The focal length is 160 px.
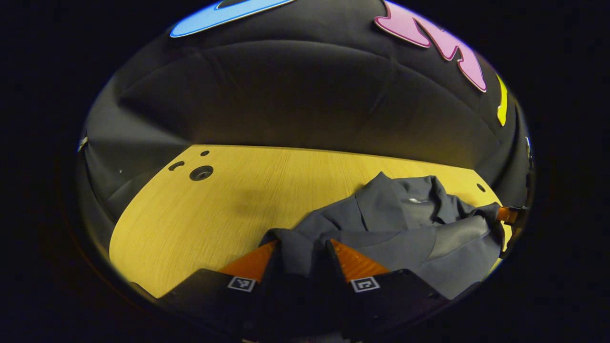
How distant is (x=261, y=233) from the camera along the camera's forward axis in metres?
0.173

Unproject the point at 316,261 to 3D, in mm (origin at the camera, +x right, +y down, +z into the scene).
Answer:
(11, 96, 128)

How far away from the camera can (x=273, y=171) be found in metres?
0.275

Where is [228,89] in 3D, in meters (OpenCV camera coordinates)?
(-0.144, -0.182, 0.216)

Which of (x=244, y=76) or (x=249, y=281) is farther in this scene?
(x=244, y=76)

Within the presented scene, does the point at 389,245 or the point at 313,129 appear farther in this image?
the point at 313,129

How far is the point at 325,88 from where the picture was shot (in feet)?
0.728

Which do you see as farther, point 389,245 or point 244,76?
point 244,76

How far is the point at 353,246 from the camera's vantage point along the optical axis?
0.502 ft

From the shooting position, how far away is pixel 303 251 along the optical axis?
13.5 cm

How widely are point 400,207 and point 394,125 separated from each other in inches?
7.67

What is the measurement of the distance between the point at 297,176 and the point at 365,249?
0.172m

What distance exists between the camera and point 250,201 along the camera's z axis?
214 mm

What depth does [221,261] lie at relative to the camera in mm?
128

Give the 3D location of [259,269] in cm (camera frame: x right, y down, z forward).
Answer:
(-3.2, 7.4, 8.4)

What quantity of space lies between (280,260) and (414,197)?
249 millimetres

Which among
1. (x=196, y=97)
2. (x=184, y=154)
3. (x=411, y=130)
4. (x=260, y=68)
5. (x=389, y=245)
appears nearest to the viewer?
(x=389, y=245)

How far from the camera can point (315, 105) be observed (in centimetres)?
25.0

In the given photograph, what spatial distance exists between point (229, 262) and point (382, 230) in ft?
0.642

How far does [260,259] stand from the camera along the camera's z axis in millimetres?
99

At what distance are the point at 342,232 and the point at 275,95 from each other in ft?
0.879

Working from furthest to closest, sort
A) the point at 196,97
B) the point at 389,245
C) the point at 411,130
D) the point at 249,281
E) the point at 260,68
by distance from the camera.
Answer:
the point at 411,130 → the point at 196,97 → the point at 260,68 → the point at 389,245 → the point at 249,281

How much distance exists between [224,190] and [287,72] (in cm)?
24.6
